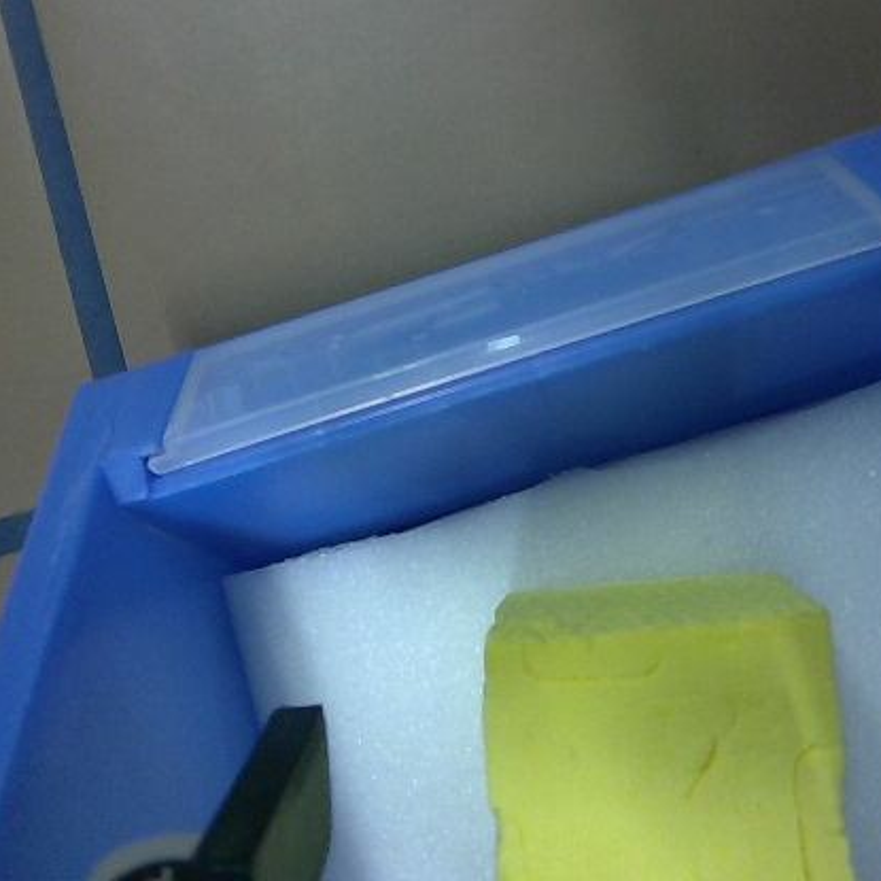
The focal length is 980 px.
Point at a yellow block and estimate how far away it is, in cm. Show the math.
Location: (665, 737)
Edge pixels: (484, 743), (842, 725)
Apparent size = √((842 − 484)² + (743 − 725)²) = 358 px
Real size ≈ 5.8 cm
Depth = focal length × real size ÷ apparent size = 980 × 5.8 ÷ 358 = 15.9 cm
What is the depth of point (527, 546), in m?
0.225
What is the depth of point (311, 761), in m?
0.131
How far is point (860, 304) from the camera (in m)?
0.197
